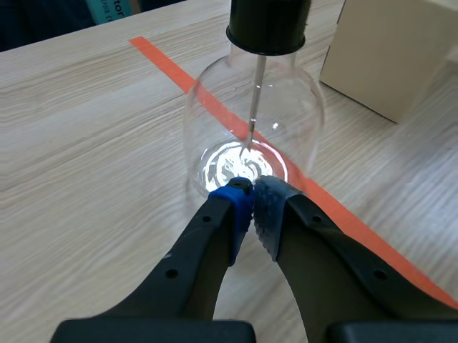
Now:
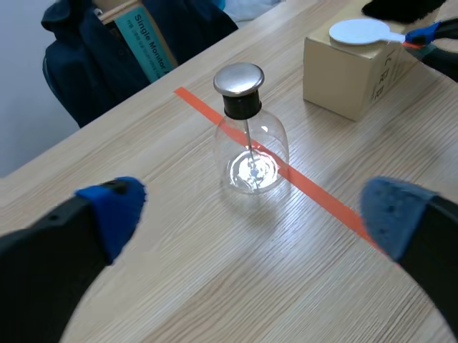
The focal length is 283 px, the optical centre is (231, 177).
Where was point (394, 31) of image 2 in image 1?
out of view
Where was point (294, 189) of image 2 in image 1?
hidden
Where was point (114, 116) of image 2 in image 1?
[23, 56]
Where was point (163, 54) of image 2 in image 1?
out of view
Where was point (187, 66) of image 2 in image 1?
[154, 14]
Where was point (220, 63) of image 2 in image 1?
[202, 20]
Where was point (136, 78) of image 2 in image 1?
[75, 14]
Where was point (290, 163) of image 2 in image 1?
[304, 169]
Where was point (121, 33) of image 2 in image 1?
out of view
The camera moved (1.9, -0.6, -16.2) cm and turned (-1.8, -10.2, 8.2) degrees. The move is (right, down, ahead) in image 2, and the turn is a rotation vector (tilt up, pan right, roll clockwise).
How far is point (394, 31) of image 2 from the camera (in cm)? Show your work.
Same point in image 1: out of view, so can't triangulate
Depth by eye ≈ 33.9 cm
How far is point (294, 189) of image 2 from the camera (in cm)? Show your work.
Same point in image 1: hidden, so can't triangulate
Depth by eye ≈ 35.8 cm
